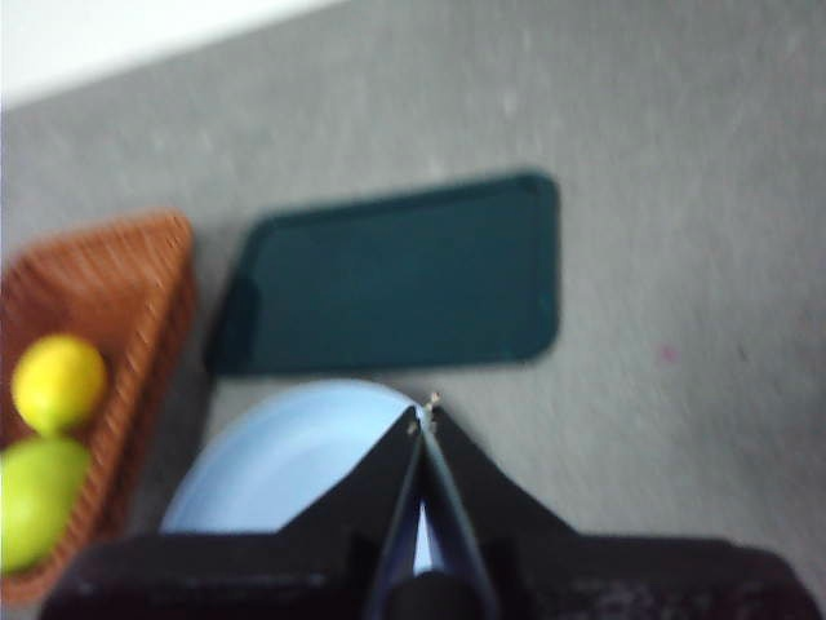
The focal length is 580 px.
Centering the tool tip on the lemon at (58,382) calls for a sideways translation of 9.8 inches left.
Centering the claw on the plate at (285,466) means moving it 3.5 inches left and 6.2 inches down.
By my estimate, the lemon at (58,382) is 15.7 inches from the camera.
The approach depth from the fingertips to the plate at (285,466) is about 8.2 inches.
